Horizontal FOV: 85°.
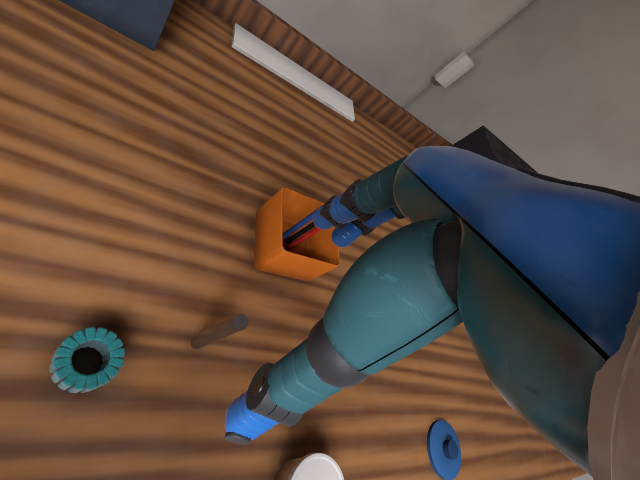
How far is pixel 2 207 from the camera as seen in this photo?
43.0 cm

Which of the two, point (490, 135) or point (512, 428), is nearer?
point (512, 428)

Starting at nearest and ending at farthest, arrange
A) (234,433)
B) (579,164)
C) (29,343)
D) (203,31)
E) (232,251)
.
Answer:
1. (234,433)
2. (29,343)
3. (232,251)
4. (203,31)
5. (579,164)

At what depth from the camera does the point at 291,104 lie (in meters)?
0.896

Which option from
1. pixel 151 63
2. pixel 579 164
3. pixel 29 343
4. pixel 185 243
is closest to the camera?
pixel 29 343

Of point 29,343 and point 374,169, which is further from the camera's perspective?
point 374,169

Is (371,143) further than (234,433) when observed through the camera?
Yes

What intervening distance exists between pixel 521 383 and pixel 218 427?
523mm

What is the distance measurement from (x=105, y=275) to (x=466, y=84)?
2.151m

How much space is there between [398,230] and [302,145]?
80.3cm

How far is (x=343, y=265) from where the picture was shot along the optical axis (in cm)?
78.5

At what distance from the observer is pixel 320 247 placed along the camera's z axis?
2.282 ft

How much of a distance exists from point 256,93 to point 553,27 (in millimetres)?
1701

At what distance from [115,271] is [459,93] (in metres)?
2.120

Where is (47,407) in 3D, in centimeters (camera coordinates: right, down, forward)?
(-30.4, 18.7, 38.6)

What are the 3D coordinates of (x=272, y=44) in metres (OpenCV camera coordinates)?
(-0.125, -0.514, 0.912)

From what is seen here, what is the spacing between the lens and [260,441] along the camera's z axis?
519 millimetres

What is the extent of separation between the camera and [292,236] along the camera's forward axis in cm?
68.3

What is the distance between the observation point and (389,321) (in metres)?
0.087

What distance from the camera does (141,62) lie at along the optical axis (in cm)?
64.8

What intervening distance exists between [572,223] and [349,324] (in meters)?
0.055

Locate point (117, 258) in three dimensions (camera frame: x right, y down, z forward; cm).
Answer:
(-28.7, 2.6, 49.1)

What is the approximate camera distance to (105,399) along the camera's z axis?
16.60 inches
